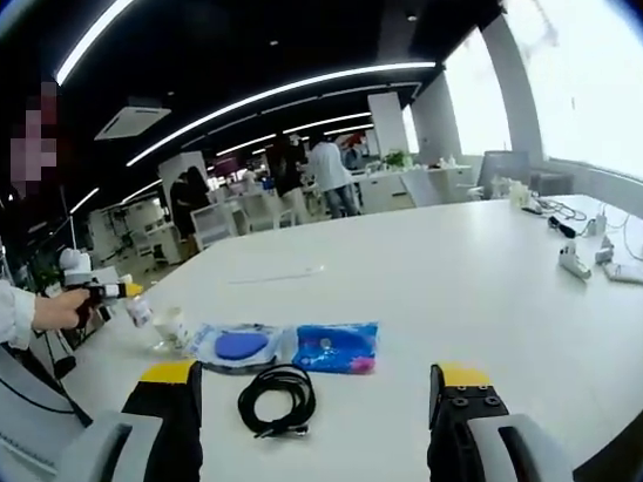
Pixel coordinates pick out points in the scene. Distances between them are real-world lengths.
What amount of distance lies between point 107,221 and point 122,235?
1.776ft

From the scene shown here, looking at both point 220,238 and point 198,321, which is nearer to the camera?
point 198,321

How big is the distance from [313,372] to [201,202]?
345.1cm

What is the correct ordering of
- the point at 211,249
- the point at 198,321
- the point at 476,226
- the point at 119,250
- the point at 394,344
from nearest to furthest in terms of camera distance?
1. the point at 394,344
2. the point at 198,321
3. the point at 476,226
4. the point at 211,249
5. the point at 119,250

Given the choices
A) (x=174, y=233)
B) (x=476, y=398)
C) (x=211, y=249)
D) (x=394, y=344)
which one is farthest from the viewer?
(x=174, y=233)

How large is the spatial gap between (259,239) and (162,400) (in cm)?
112.5

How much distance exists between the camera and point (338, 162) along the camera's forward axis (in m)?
2.85

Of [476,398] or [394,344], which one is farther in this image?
[394,344]

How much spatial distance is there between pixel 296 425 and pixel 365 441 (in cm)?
8.4

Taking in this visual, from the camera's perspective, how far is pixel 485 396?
65 mm

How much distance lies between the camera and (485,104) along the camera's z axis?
8.142 feet

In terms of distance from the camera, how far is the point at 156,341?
0.46 metres

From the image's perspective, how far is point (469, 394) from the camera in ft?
0.23

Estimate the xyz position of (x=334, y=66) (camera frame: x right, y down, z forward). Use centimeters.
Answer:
(24.8, -289.9, 334.5)

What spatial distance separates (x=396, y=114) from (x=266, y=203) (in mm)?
4124

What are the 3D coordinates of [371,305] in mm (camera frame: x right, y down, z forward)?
(98, 125, 467)

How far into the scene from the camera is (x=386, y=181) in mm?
3116

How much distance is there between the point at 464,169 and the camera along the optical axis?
2.80 meters

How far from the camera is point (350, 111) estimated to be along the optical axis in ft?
17.98

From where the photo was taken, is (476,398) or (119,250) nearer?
(476,398)

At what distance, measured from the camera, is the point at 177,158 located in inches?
190.61

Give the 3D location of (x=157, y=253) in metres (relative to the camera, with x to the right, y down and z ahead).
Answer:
(-3.174, 0.204, 4.052)

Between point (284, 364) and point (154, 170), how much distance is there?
6.33 m
